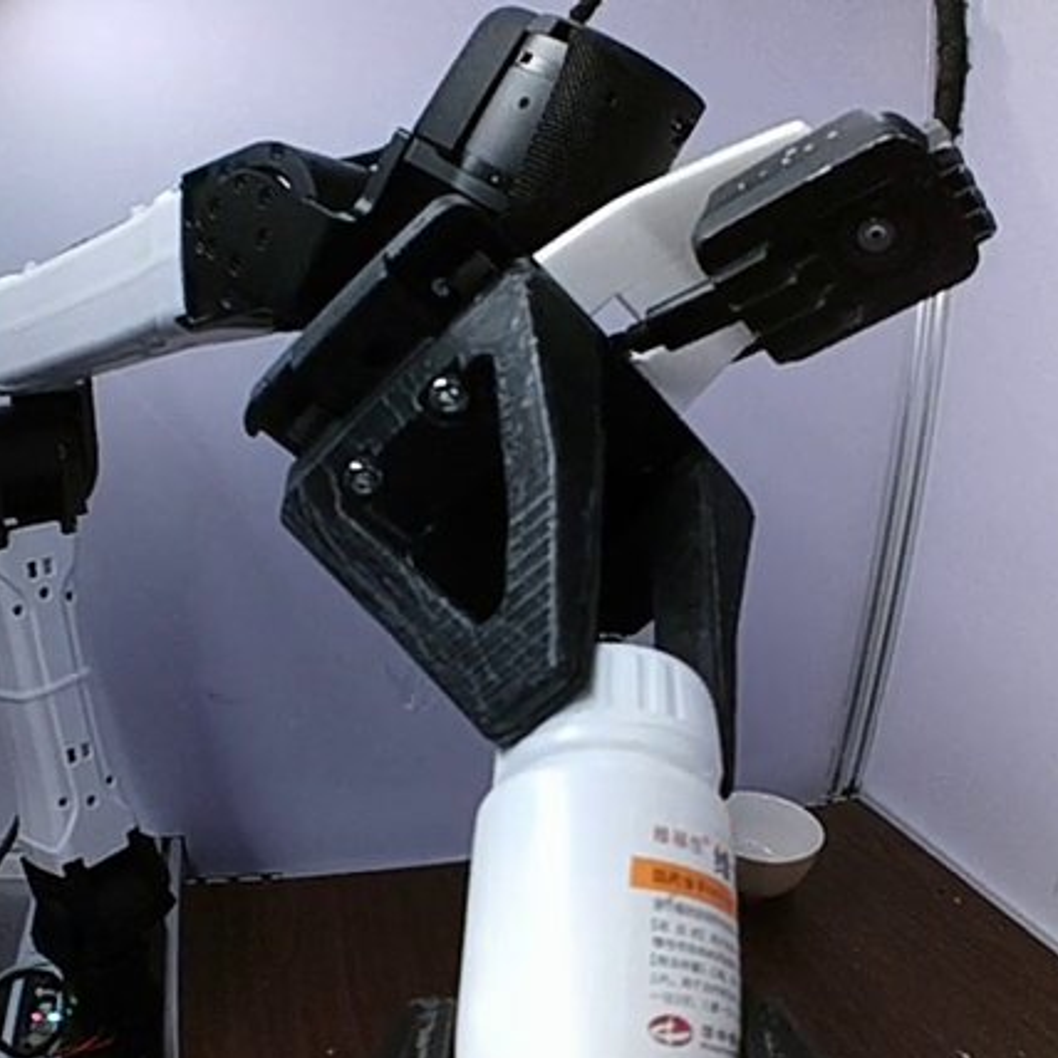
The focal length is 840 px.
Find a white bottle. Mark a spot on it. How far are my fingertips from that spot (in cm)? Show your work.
Where the fingertips would meet: pixel (596, 1038), depth ≈ 9.2 cm
White bottle: pixel (600, 967), depth ≈ 7.6 cm
Forward = object depth − fingertip depth = 7.6 − 9.2 = -1.6 cm
Right of the fingertips ≈ 0.0 cm
Down from the fingertips ≈ -1.8 cm
Straight-line distance = √(forward² + right² + down²) = √((-1.6)² + 0.0² + (-1.8)²) = 2.4 cm
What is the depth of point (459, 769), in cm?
76.8
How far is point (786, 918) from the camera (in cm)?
67.8
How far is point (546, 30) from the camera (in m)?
0.194
